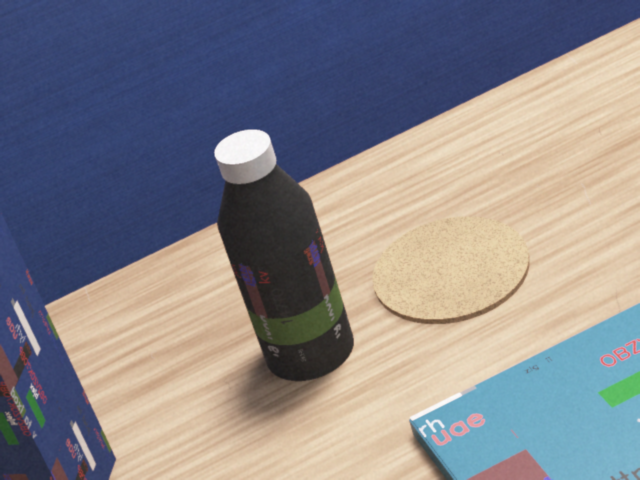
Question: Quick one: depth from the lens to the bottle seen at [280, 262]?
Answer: Estimated at 78.9 cm.

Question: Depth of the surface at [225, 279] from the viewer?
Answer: About 93.3 cm from the camera.

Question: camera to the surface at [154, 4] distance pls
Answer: Looks like 111.2 cm.

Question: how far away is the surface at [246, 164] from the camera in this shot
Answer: I'd estimate 76.4 cm.

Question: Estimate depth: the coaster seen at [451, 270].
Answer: It's roughly 88.0 cm from the lens.

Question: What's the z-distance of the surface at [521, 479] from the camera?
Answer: Around 72.7 cm.

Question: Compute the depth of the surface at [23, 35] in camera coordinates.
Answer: The camera is 107.9 cm from the surface at [23, 35].

